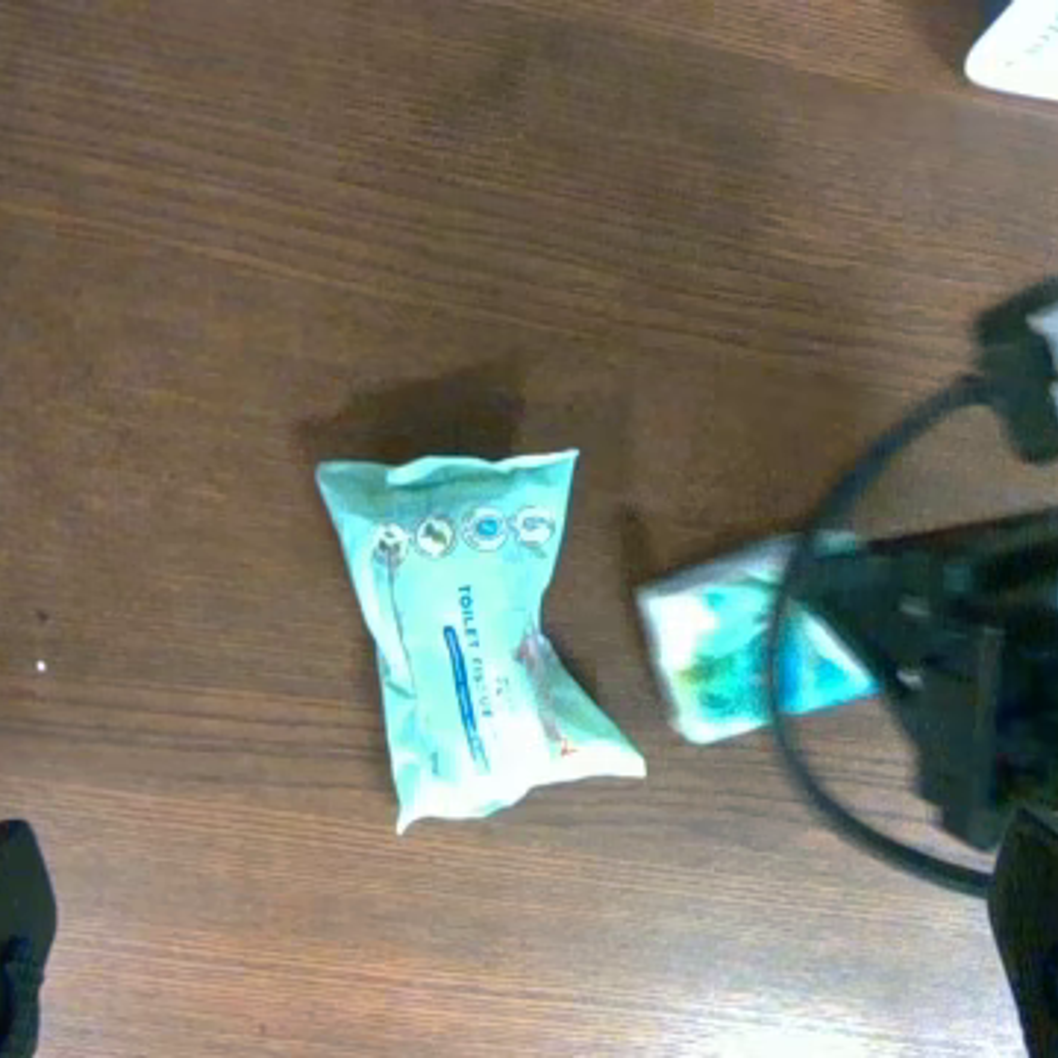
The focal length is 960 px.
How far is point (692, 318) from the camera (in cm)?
33.2
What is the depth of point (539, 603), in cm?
32.9
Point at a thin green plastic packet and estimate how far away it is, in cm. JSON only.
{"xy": [451, 524], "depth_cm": 29.3}
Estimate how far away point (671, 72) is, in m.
0.33
